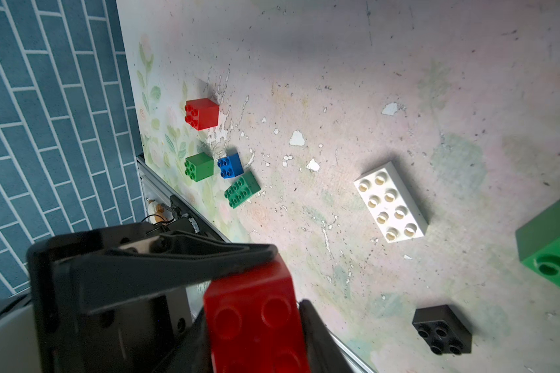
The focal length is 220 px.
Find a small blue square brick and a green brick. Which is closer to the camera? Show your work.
Small blue square brick: at (231, 168), depth ≈ 34.5 cm
Green brick: at (198, 163), depth ≈ 38.8 cm
Compare the depths: 34.5 < 38.8
Closer: small blue square brick
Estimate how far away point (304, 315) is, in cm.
8.2
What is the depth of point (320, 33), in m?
0.215
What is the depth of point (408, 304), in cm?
23.8
